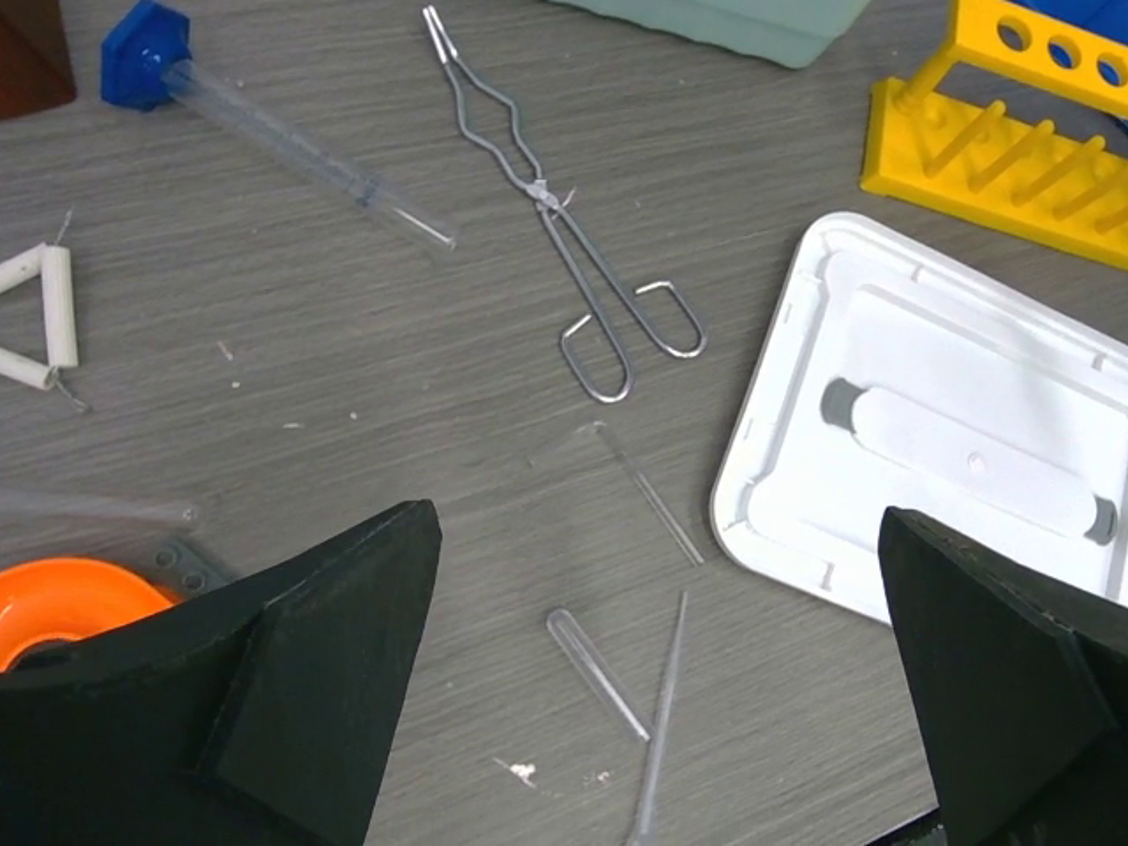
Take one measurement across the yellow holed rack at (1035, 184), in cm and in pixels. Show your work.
Physical size ≈ 11.8 cm
Opposite edges: (1049, 244), (1111, 43)
Apparent size = sqrt((1111 - 1049)^2 + (244 - 43)^2) = 210 px
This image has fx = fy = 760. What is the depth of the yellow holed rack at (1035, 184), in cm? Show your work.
Distance = focal length * physical size / apparent size = 760 * 11.8 / 210 = 42.7 cm
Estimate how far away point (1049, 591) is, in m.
0.097
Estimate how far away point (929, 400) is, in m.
0.451
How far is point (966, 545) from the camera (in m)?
0.116
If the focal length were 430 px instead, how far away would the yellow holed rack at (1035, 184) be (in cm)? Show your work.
Distance = focal length * physical size / apparent size = 430 * 11.8 / 210 = 24.2 cm
